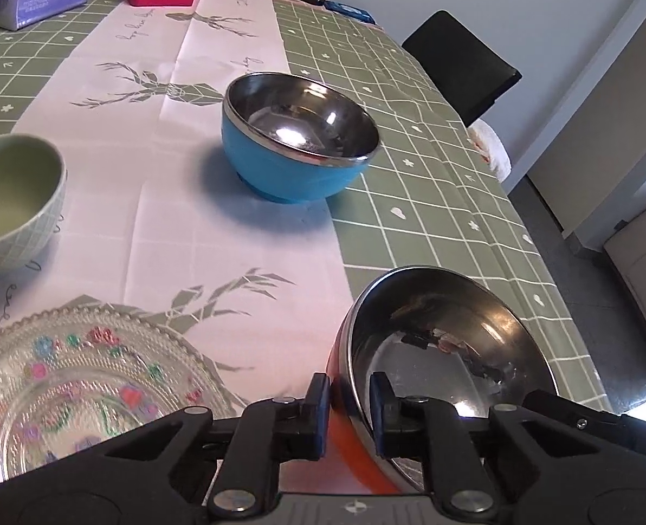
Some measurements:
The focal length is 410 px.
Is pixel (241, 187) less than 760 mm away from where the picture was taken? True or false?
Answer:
true
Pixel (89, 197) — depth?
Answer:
260 mm
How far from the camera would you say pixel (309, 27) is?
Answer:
705 mm
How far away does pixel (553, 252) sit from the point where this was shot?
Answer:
2114 mm
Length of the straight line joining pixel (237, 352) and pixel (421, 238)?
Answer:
215 mm
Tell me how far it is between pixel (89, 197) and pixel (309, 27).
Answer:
624 mm
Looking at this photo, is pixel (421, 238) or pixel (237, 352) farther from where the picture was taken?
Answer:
pixel (421, 238)
